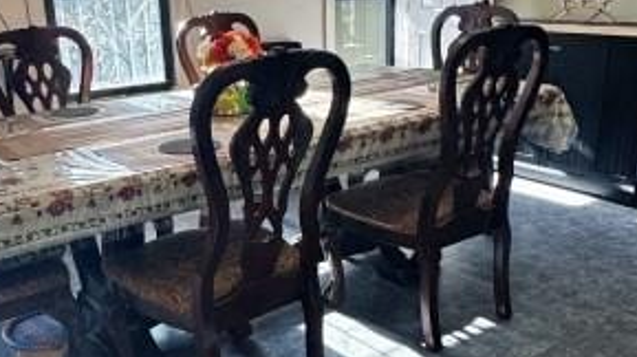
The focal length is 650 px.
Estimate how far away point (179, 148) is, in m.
1.982
